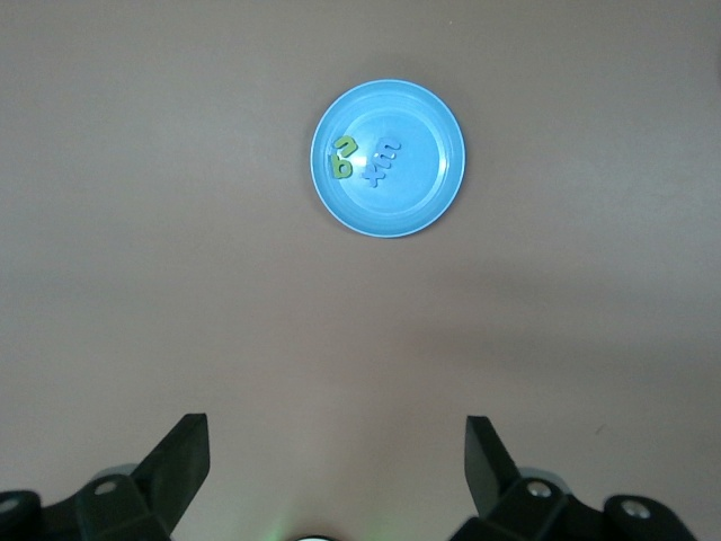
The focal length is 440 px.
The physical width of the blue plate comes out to 200 millimeters.
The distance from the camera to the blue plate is 579 millimeters.
